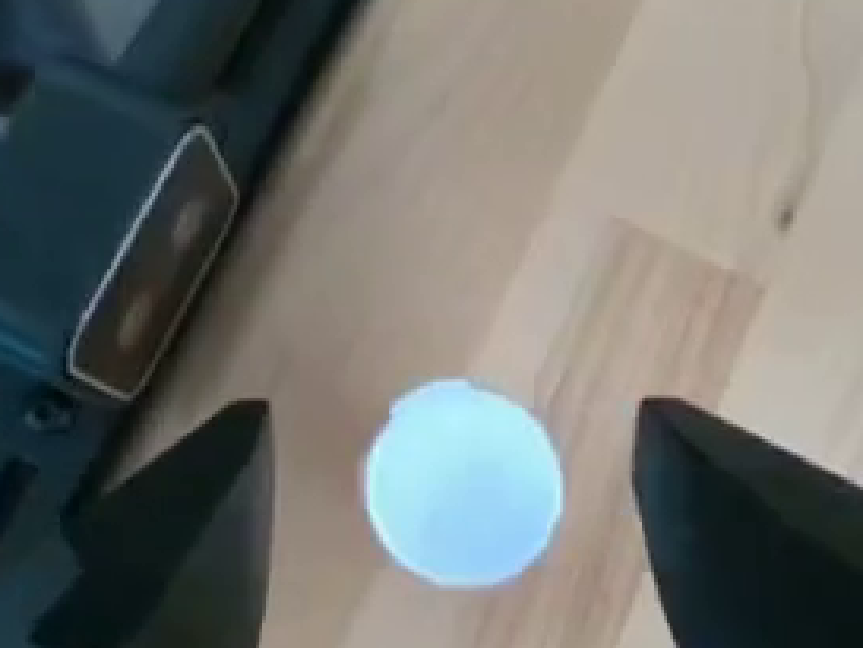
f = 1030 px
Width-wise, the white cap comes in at 3 cm.
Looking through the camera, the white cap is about 14 cm away.
